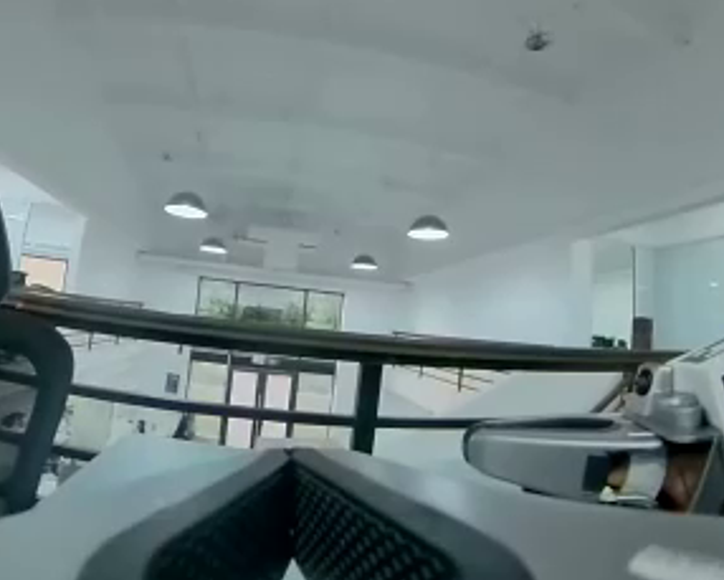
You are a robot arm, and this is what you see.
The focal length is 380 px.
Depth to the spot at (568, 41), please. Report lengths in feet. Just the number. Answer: 10
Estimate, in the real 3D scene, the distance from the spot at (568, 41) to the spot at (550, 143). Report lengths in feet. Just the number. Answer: 6
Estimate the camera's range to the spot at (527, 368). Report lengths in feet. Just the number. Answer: 4
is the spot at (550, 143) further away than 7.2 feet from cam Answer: Yes.
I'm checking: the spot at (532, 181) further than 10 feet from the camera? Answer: Yes.
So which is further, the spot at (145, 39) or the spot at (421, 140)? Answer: spot at (421, 140)
